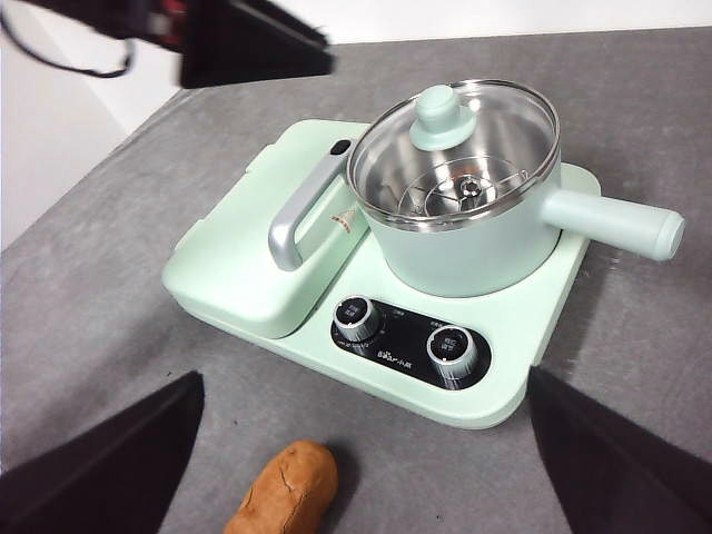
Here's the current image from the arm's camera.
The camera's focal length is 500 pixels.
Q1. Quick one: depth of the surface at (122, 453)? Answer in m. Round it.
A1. 0.09 m

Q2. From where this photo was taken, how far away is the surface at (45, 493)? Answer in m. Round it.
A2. 0.07 m

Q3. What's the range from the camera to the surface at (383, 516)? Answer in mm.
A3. 361 mm

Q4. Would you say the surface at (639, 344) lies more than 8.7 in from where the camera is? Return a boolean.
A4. true

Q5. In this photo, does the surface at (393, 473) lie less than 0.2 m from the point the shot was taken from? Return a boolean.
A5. false

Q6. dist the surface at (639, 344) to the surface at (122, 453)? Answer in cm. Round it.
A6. 39 cm

